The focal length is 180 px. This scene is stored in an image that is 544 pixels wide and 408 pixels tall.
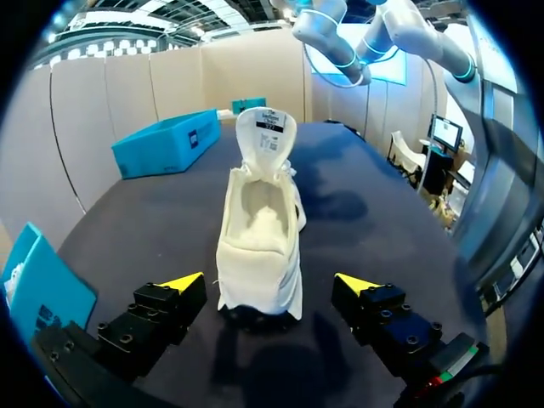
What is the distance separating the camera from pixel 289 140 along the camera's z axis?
0.195m

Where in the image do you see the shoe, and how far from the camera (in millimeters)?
[259,246], 105 millimeters

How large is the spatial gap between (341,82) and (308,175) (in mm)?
1978

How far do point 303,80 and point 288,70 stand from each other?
230 mm

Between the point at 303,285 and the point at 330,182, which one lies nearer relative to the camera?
the point at 303,285

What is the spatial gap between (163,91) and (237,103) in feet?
3.960

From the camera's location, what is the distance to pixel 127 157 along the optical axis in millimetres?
443

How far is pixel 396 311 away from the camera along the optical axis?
0.055 m

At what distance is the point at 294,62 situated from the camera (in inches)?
66.49

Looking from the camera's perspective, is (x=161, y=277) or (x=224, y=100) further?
(x=224, y=100)

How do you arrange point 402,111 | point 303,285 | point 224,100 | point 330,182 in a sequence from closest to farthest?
point 303,285, point 330,182, point 402,111, point 224,100

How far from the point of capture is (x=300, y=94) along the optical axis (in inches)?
76.47

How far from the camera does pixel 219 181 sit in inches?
16.46

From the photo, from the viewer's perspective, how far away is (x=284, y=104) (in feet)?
6.820

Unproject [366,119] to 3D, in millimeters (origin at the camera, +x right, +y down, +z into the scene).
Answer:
(1199, -1107, 1807)

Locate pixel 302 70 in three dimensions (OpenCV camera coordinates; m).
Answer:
(0.398, -1.719, 1.743)

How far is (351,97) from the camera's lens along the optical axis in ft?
5.612

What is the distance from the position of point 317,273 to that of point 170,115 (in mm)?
2751
